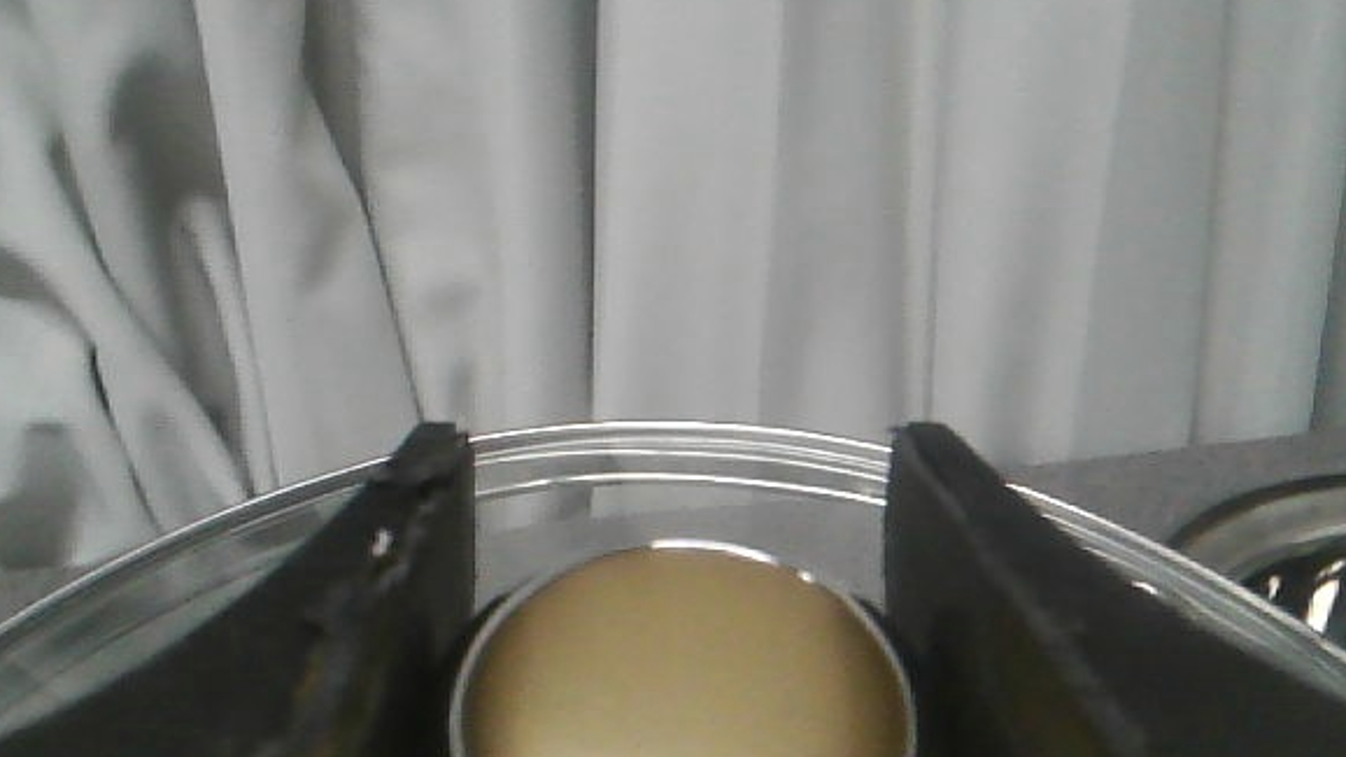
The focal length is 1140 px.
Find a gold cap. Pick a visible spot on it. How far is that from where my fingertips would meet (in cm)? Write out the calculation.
Where the fingertips would meet: at (675, 561), depth ≈ 11.6 cm
Gold cap: at (681, 690), depth ≈ 7.3 cm
Forward = object depth − fingertip depth = 7.3 − 11.6 = -4.3 cm
Right of the fingertips ≈ 0.1 cm
Down from the fingertips ≈ -0.4 cm
Total distance = √(forward² + right² + down²) = √((-4.3)² + 0.1² + (-0.4)²) = 4.3 cm
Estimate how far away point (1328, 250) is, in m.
0.615
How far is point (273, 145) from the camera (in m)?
0.491
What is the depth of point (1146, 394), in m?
0.618
